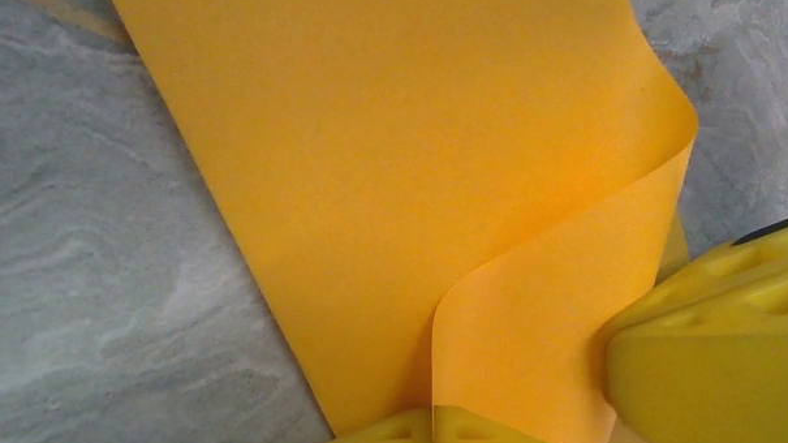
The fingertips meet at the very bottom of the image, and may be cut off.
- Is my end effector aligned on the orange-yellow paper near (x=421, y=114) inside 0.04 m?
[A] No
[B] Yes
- A
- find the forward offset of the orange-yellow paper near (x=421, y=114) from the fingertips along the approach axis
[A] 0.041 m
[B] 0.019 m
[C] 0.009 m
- B
